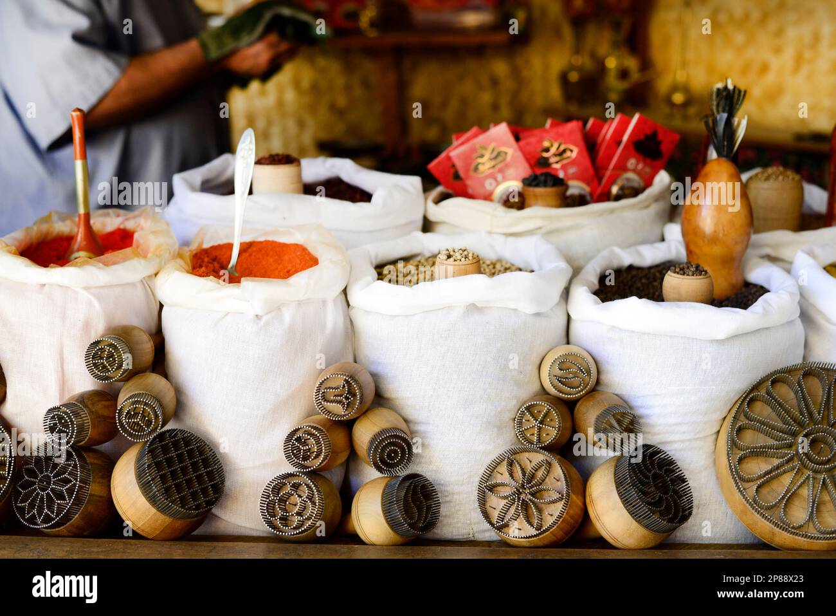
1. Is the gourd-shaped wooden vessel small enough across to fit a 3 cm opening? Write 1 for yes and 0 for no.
0
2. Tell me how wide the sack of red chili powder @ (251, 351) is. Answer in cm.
19 cm
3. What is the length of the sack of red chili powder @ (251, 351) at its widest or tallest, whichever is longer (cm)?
32 cm
